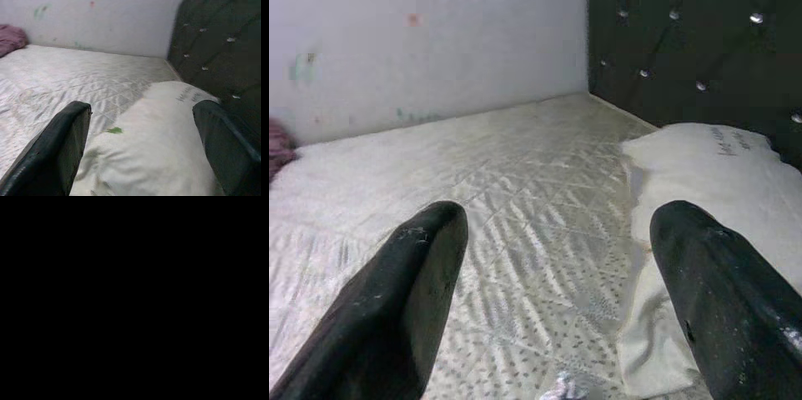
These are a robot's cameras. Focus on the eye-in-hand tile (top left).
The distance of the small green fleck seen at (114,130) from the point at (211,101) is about forty centimetres.
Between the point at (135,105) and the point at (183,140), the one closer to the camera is the point at (183,140).
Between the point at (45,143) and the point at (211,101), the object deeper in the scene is the point at (211,101).
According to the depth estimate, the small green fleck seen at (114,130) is forty-seven centimetres from the camera.
